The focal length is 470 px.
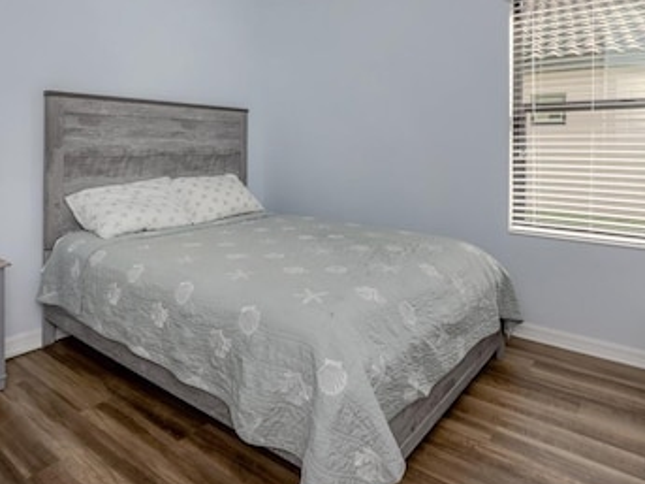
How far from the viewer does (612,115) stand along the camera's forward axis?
252 centimetres

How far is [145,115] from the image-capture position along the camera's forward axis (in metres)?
3.18

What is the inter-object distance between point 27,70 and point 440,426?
2874 millimetres

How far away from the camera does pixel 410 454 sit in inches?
77.1

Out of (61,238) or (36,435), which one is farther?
(61,238)

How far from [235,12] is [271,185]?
1.51 meters

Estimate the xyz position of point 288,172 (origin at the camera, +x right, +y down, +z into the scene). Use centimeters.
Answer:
(-29, -63, 405)

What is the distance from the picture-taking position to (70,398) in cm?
238

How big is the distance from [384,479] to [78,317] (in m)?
1.83

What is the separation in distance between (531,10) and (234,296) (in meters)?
2.40

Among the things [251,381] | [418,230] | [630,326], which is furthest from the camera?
[418,230]

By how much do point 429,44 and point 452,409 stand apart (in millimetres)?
2235

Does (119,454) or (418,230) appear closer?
(119,454)

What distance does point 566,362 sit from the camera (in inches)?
106

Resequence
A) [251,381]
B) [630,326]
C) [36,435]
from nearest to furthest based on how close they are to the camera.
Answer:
[251,381] → [36,435] → [630,326]

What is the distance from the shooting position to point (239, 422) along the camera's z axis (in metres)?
1.75

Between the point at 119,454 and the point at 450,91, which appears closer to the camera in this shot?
the point at 119,454

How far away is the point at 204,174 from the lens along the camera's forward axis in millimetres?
3648

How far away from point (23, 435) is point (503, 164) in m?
2.79

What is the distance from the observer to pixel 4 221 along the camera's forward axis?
8.78 ft

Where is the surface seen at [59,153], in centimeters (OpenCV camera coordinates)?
(-158, -55, 280)

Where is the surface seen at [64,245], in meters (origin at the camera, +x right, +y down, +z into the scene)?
(-1.46, 0.00, 2.72)

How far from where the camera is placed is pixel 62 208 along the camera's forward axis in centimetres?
287
